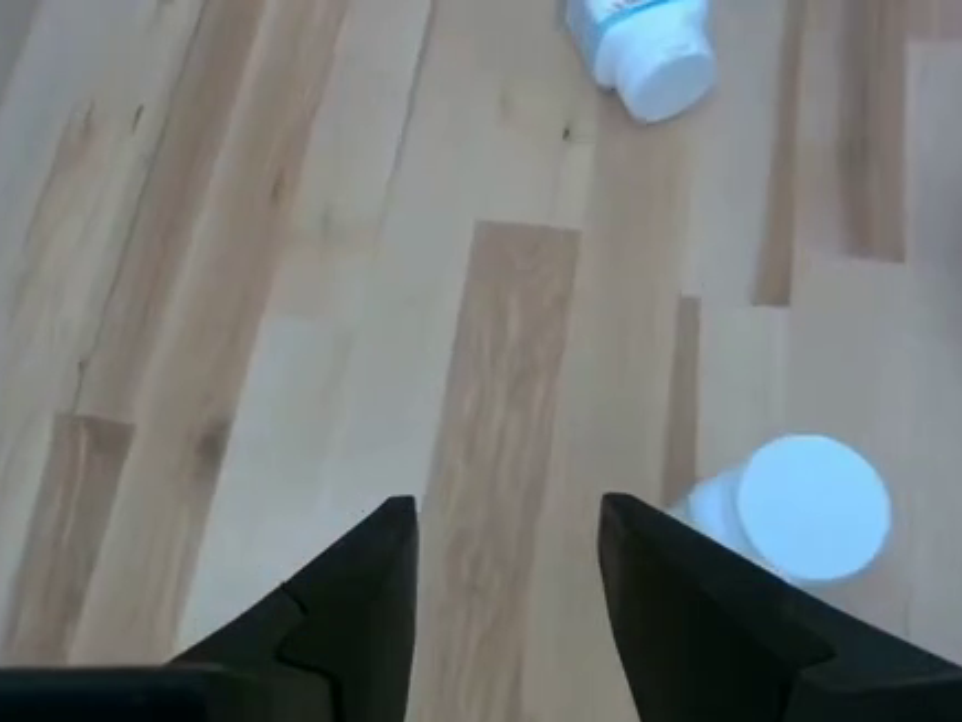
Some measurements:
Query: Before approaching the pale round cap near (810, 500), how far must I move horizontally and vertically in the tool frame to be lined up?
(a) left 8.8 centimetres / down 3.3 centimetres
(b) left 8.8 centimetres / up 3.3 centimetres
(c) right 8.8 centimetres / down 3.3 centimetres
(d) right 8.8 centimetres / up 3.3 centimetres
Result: c
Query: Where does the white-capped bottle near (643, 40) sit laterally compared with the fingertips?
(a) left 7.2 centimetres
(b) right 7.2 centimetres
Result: b
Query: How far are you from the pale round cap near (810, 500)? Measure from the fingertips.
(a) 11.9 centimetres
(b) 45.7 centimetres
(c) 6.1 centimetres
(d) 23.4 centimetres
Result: a
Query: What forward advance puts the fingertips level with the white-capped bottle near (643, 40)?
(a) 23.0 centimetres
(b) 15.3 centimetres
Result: a
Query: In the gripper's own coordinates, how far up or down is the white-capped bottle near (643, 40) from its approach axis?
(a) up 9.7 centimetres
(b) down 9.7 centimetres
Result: a
